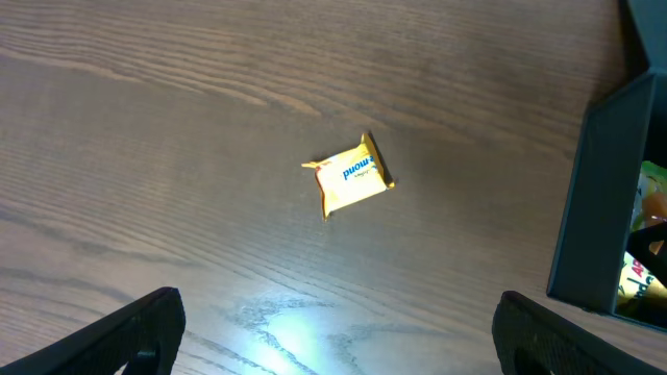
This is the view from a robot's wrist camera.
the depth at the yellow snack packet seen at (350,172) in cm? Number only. 31.6
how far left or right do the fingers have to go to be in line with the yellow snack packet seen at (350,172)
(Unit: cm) right: 1.4
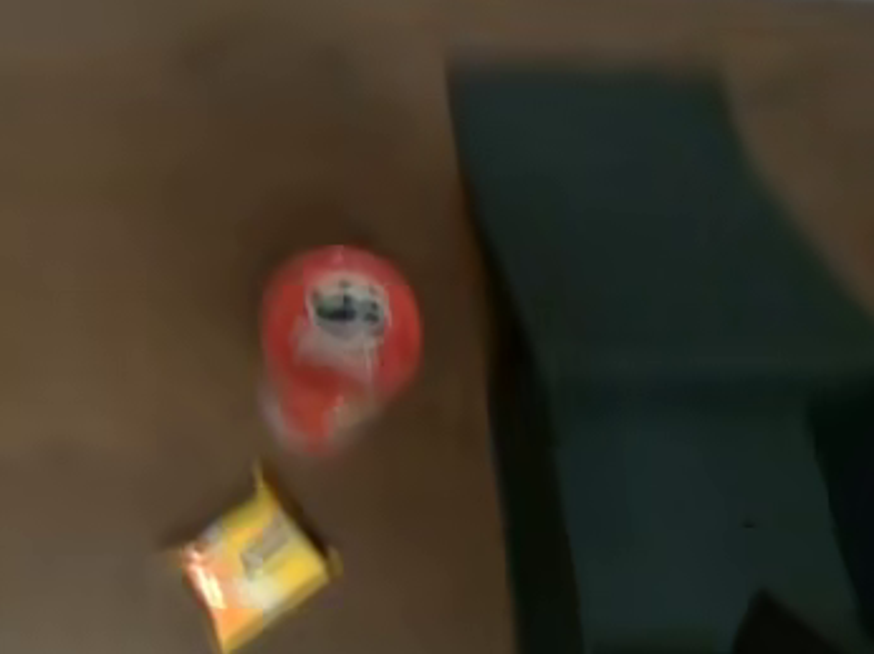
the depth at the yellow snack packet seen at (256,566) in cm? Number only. 39.5
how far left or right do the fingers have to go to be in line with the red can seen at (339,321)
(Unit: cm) left: 0.4
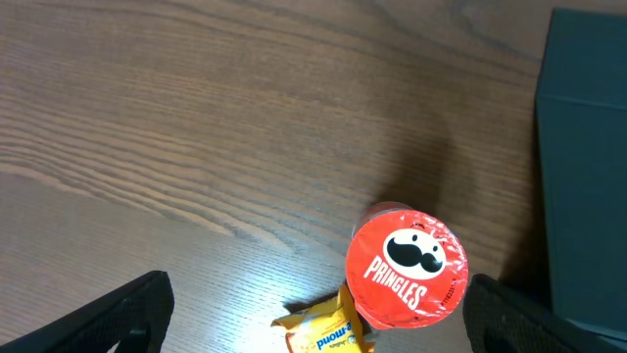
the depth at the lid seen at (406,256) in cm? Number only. 19.0
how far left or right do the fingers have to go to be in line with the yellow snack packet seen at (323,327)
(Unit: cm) right: 0.7
